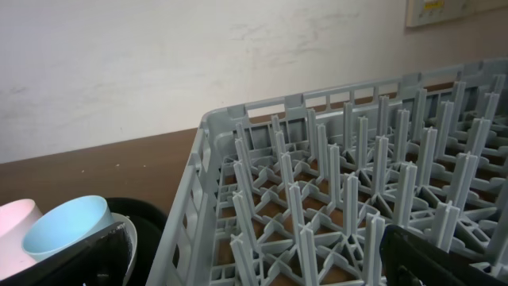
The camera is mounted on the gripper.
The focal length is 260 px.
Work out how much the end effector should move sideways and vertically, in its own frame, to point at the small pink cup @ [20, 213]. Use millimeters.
273 millimeters left, 129 millimeters down
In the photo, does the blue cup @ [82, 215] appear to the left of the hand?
yes
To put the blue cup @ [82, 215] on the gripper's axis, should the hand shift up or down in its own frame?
down
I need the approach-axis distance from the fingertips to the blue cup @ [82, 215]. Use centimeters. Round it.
about 15 centimeters
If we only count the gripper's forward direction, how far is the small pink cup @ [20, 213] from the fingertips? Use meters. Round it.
about 0.16 meters
